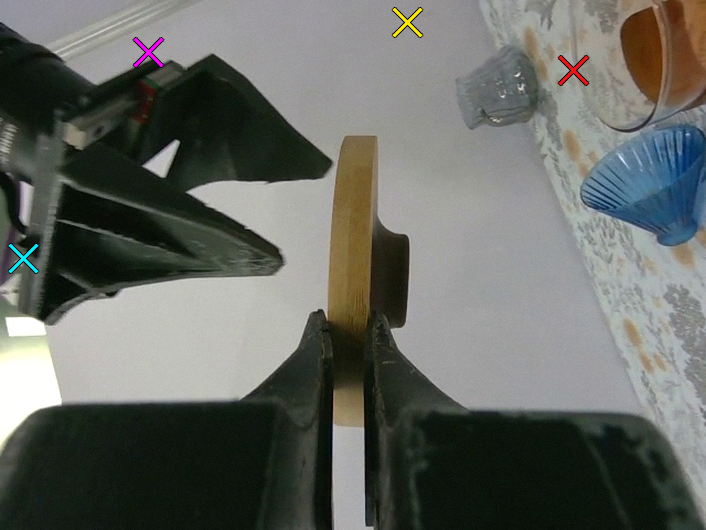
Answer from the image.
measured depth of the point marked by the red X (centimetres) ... 48
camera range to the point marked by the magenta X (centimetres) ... 80
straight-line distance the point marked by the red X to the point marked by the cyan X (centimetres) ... 53
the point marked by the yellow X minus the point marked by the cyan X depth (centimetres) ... 56
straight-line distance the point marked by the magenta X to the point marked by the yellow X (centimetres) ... 48
